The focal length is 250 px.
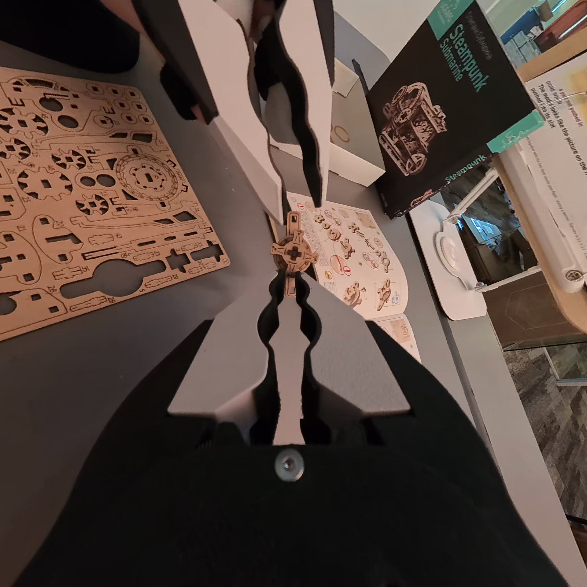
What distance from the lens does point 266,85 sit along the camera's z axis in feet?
0.51

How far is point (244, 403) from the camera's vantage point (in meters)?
0.07

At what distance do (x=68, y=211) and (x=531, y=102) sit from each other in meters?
0.39

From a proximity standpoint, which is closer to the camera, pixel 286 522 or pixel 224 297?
pixel 286 522

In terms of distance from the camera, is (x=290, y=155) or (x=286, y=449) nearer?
(x=286, y=449)

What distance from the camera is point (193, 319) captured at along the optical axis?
0.17 metres

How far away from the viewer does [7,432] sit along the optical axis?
112 millimetres

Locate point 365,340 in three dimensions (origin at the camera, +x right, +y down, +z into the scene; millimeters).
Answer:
(25, 16, 86)

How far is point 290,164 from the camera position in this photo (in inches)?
11.05

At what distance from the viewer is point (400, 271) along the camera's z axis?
300 mm

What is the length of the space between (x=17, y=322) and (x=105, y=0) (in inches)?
6.85

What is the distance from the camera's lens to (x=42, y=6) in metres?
0.16

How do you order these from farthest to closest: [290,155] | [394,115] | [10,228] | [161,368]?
[394,115], [290,155], [10,228], [161,368]

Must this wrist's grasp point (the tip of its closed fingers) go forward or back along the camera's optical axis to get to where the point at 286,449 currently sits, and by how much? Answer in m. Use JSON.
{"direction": "back", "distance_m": 0.100}

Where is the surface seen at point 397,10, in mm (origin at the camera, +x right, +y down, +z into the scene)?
(969, -2624, 2286)

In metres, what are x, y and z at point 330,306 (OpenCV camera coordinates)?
(0.015, 0.006, 0.102)

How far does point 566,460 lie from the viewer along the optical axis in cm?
222.7

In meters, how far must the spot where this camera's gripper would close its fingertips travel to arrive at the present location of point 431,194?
0.27

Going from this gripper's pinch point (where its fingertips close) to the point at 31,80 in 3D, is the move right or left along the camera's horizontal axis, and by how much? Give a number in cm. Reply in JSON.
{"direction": "left", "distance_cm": 16.9}

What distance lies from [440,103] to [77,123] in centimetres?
36.1

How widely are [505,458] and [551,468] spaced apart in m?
2.73

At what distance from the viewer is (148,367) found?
0.487 feet

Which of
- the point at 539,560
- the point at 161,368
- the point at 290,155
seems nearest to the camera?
the point at 539,560

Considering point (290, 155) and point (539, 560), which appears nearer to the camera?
point (539, 560)

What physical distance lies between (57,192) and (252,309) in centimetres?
15.1

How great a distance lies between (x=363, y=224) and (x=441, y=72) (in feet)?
0.63

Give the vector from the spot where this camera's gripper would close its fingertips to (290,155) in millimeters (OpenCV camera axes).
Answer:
(-1, -147, 134)
